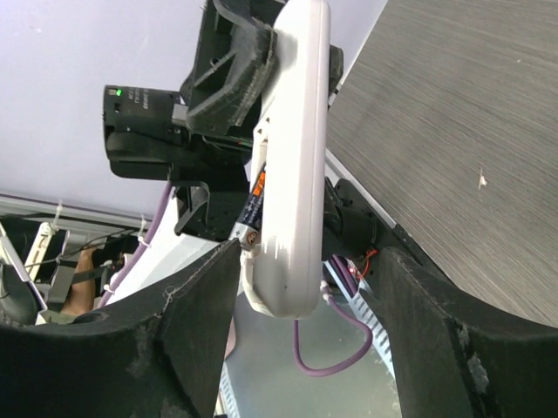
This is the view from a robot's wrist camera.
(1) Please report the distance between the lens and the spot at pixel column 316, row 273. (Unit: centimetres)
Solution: Estimated at 13 centimetres.
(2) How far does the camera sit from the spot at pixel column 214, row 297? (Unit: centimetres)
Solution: Looks like 11 centimetres.
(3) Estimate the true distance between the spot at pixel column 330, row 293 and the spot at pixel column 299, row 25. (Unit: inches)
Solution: Estimated: 17 inches.
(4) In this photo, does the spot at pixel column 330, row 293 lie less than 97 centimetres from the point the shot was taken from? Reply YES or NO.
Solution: YES.
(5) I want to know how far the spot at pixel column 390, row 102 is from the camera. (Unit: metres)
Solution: Depth: 0.51 metres.
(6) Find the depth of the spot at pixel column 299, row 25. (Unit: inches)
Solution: Looks like 6 inches.
